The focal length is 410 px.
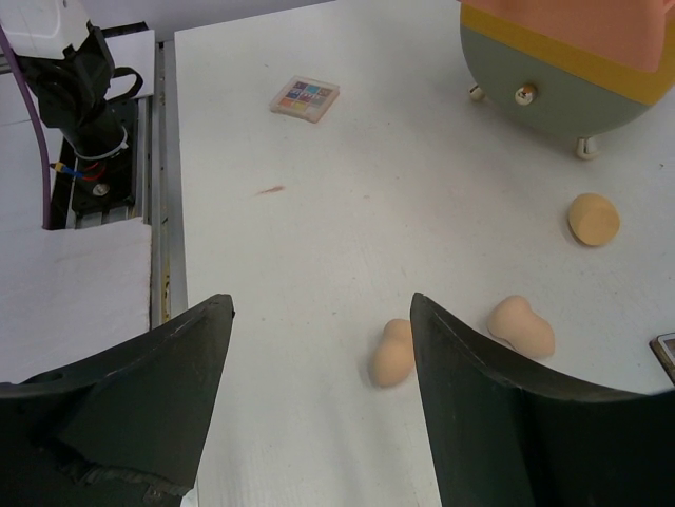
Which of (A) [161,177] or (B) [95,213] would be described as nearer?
(B) [95,213]

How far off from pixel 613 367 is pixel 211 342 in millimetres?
346

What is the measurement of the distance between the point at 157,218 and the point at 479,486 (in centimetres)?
46.7

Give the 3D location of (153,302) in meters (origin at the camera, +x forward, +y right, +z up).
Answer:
(0.405, -0.181, -0.042)

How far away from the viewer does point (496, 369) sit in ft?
0.270

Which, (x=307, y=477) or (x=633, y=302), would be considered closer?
(x=307, y=477)

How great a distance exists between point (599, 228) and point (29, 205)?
0.625 metres

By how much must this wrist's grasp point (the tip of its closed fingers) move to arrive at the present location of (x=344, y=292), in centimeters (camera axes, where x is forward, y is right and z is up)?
(24.4, 1.3, -1.4)

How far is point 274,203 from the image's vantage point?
18.18 inches

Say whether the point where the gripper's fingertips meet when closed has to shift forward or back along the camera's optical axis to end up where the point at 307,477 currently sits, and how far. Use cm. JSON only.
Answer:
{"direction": "forward", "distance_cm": 15.8}

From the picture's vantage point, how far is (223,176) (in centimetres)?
49.0

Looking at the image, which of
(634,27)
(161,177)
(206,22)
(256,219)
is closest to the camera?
(634,27)

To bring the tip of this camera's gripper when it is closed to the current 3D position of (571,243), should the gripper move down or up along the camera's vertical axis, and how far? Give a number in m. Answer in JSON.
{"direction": "up", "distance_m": 0.033}

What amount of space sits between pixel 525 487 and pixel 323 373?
0.968ft

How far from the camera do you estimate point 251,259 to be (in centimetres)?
42.2

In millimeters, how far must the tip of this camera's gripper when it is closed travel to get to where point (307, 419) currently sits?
214

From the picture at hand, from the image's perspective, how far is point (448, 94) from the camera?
547mm

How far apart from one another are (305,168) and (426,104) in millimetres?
189

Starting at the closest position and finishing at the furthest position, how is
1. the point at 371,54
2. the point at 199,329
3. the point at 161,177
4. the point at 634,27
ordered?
the point at 199,329 < the point at 634,27 < the point at 161,177 < the point at 371,54

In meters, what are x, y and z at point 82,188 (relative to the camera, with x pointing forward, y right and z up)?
(0.486, -0.303, 0.084)

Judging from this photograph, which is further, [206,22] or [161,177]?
[206,22]

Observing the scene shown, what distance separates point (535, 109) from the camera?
0.456m

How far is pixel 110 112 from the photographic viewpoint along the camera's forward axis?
0.485 m

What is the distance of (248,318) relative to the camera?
385 mm

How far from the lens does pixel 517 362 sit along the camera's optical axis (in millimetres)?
87

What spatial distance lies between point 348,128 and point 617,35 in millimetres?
300

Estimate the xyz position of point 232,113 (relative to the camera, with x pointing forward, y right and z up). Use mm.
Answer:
(556, -142, 197)
